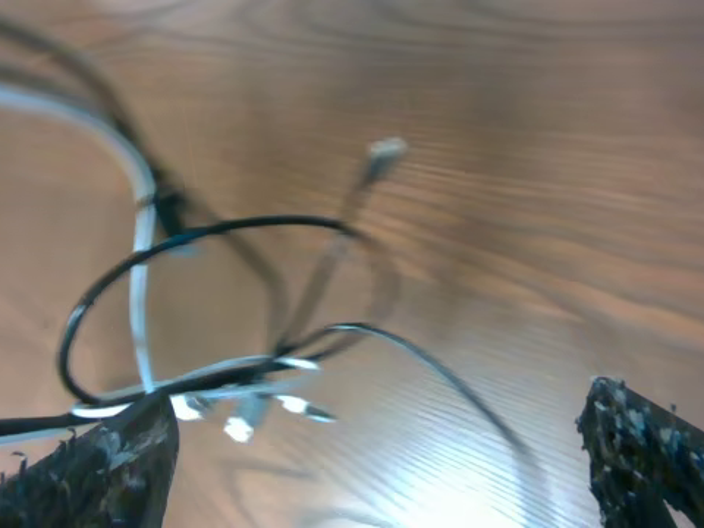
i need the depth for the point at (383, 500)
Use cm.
35.8 centimeters.
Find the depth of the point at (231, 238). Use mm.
501 millimeters.
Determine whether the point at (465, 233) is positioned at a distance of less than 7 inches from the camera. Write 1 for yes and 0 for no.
0
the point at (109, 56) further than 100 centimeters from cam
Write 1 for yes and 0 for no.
0
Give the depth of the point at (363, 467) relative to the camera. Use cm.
37.2 centimeters.
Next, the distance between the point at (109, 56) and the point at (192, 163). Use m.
0.309 meters.
